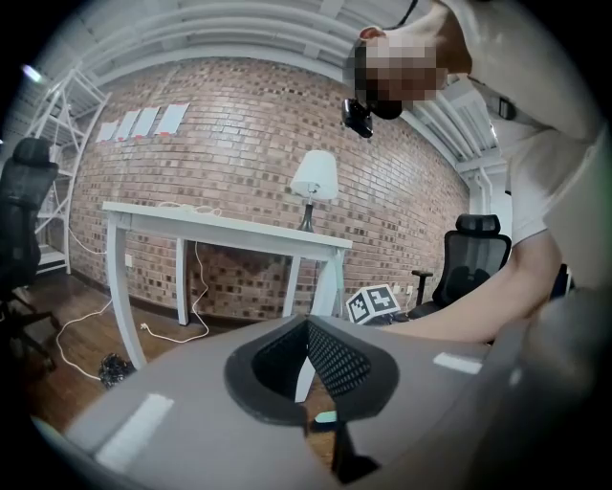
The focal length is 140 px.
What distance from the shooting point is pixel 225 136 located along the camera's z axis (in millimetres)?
791

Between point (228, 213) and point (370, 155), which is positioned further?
point (370, 155)

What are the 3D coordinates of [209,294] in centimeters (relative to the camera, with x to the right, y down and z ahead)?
(-65.1, 35.3, 85.7)

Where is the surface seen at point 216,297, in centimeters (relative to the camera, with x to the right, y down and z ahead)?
(-60.8, 37.5, 87.1)

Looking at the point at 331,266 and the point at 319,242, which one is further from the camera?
the point at 331,266

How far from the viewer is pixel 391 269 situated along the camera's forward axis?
4.118 feet

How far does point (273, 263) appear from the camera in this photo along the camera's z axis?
95.9 cm

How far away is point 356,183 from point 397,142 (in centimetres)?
82.2

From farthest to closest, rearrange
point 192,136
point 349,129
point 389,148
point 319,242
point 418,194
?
1. point 418,194
2. point 389,148
3. point 349,129
4. point 192,136
5. point 319,242

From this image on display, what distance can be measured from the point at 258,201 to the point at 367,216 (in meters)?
0.86

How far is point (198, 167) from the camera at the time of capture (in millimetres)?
769

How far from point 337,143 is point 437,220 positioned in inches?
62.78

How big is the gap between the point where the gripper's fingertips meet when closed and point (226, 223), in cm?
30.5

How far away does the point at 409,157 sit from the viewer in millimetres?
1237

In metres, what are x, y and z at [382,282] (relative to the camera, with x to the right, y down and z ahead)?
(0.747, 0.377, 1.238)

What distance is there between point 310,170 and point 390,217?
1022 mm

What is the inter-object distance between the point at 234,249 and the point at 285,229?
2.180 ft

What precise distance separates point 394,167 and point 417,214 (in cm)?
57.4

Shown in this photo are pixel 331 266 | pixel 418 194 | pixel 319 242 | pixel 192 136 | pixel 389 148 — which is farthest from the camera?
pixel 418 194

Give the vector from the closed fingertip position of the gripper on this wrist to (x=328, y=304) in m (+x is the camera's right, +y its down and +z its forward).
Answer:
(0.071, 0.149, 0.335)

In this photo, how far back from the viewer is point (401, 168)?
47.44 inches

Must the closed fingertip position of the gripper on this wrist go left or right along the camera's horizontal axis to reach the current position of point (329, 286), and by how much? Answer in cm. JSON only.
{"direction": "right", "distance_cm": 7.2}

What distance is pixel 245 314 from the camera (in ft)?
3.06

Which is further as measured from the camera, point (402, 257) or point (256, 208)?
point (402, 257)

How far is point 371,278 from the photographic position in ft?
3.92

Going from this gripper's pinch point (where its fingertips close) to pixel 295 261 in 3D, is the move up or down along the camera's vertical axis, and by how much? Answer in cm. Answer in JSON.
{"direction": "down", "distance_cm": 6.6}

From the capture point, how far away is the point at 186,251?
790 mm
